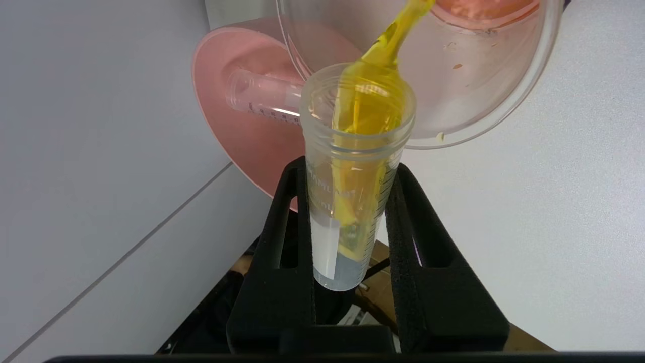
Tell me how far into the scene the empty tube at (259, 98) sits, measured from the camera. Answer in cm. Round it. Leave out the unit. 24
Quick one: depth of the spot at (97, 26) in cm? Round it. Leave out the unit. 22
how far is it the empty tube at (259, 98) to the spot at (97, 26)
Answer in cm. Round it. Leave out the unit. 12
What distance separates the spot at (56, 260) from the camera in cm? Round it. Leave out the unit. 28
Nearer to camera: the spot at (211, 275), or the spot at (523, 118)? spot at (523, 118)
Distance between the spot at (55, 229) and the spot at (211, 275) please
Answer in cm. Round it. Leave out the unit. 35
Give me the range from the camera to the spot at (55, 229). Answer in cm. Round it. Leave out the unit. 26
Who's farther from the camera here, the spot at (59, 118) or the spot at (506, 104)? spot at (59, 118)
